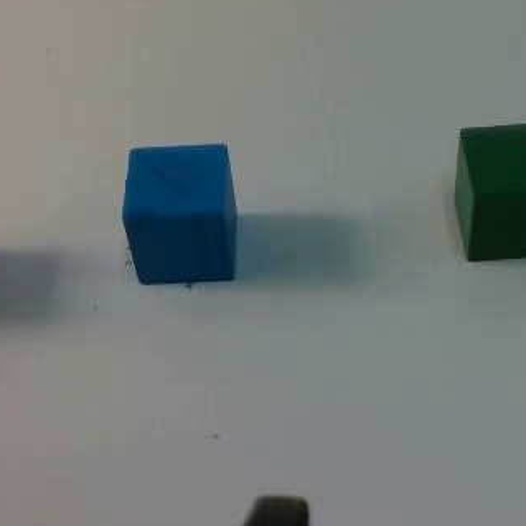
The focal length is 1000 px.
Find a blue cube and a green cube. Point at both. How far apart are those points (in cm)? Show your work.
Blue cube: at (180, 215), depth: about 48.0 cm
Green cube: at (513, 192), depth: about 48.8 cm
Gap across the image: about 16.1 cm
Depth gap = 48.8 - 48.0 = 0.8 cm
Distance = sqrt(gap across the image^2 + depth gap^2) = sqrt(16.1^2 + 0.8^2) = 16.1 cm
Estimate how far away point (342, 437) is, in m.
0.45
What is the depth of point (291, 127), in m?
0.60
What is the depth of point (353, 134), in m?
0.59
